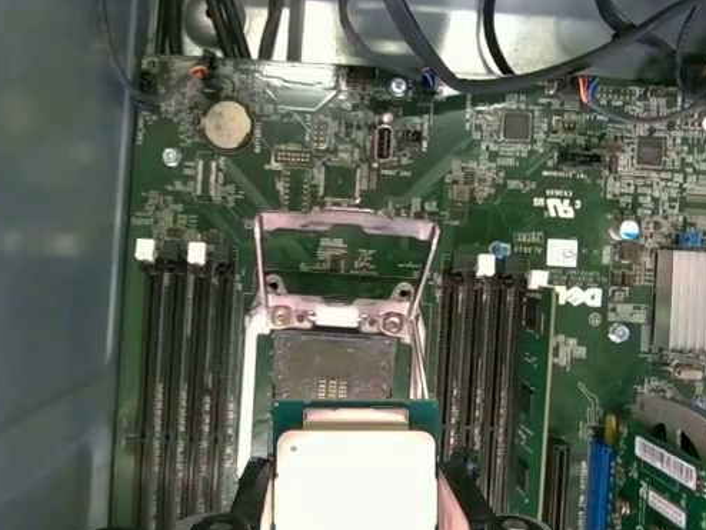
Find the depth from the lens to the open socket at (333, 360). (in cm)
It's about 23.8 centimetres away.
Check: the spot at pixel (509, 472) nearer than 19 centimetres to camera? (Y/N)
N.
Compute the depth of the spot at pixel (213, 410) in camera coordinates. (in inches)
I'd say 9.4 inches.
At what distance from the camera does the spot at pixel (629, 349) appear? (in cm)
25.0 centimetres.
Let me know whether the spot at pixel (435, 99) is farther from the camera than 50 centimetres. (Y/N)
N.
